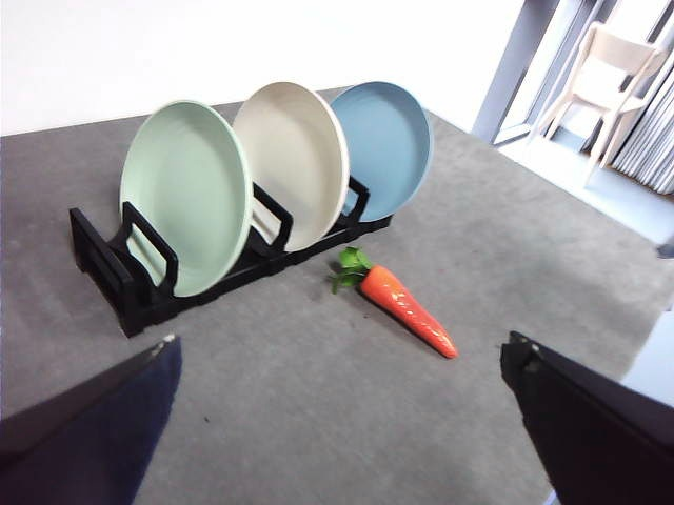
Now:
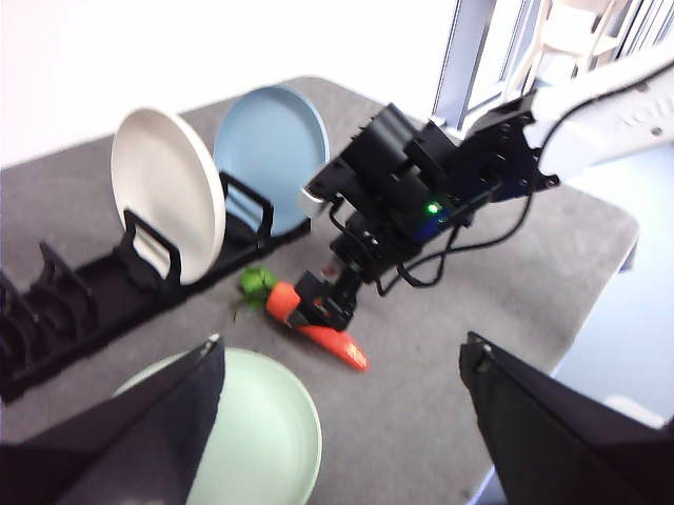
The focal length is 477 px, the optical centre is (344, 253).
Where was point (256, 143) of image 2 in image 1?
[357, 135]
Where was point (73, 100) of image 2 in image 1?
[177, 68]
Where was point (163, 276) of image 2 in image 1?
[269, 242]
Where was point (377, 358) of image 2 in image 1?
[462, 348]
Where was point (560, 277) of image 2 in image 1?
[620, 303]
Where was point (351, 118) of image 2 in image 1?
hidden
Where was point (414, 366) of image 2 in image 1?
[495, 361]
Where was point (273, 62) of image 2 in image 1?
[349, 66]
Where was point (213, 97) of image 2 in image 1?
hidden
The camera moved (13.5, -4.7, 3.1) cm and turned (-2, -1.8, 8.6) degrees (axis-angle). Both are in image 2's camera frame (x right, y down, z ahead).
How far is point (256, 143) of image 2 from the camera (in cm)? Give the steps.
Match in image 1: (357, 135)
Lens distortion: small
Corrected for the turn = (357, 135) rotated by (2, 1.8, -8.6) degrees = (353, 115)
Parallax in x = 353 - 256 = 97 px
Pixels from centre = 353 - 344 = 9 px
Depth = (focal length * move right - pixels from centre * move ahead) / parallax = (477 * 13.5 - 9 * 3.1) / 97 = (6439.5 - 27.9) / 97 = 6411.6 / 97 = 66.1 cm
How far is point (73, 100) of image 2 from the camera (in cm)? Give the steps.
Match in image 1: (177, 68)
Lens distortion: small
Corrected for the turn = (177, 68) rotated by (2, 1.8, -8.6) degrees = (165, 77)
Parallax in x = 165 - 73 = 92 px
Pixels from centre = 165 - 344 = -179 px
Depth = (focal length * move right - pixels from centre * move ahead) / parallax = (477 * 13.5 - (-179) * 3.1) / 92 = (6439.5 - (-554.9)) / 92 = 6994.4 / 92 = 76.0 cm
